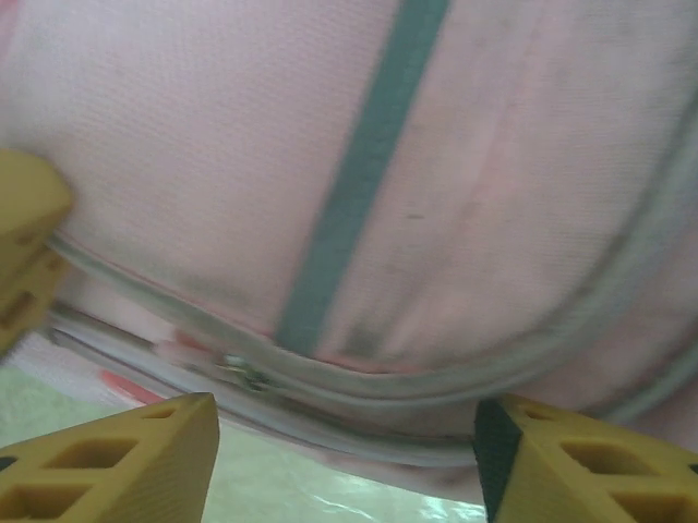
Seen from the camera, the spot at pixel (560, 429) lies at a depth of 2.9 inches.
The Euclidean distance from the spot at pixel (405, 72) to the zip at pixel (245, 376) measures 3.0 inches.
The depth at the spot at pixel (410, 420) is 3.9 inches.
The distance from the camera to the zip at pixel (245, 376) is 4.0 inches.
